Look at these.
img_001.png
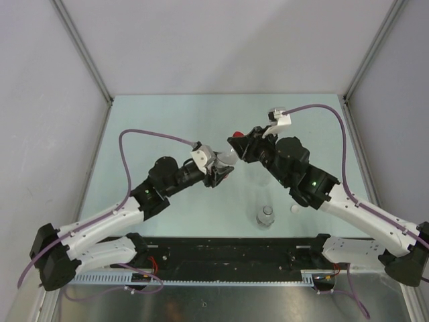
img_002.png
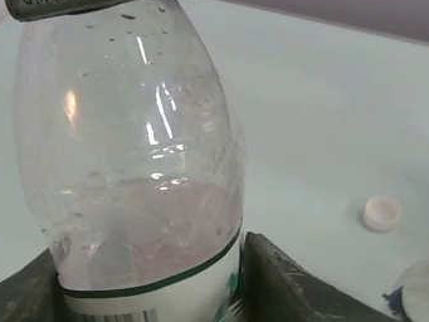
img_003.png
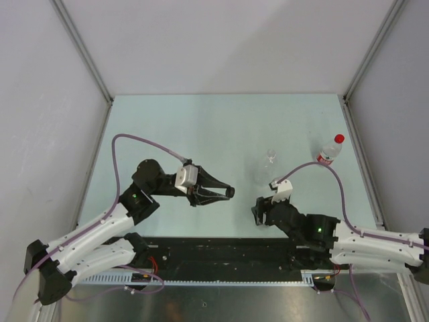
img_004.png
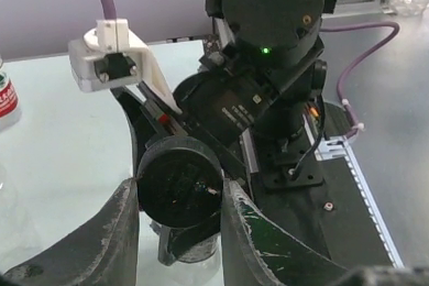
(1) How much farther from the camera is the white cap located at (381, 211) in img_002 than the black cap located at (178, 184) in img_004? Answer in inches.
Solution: 12.5 inches.
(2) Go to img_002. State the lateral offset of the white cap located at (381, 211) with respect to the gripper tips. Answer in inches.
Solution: 7.9 inches to the right.
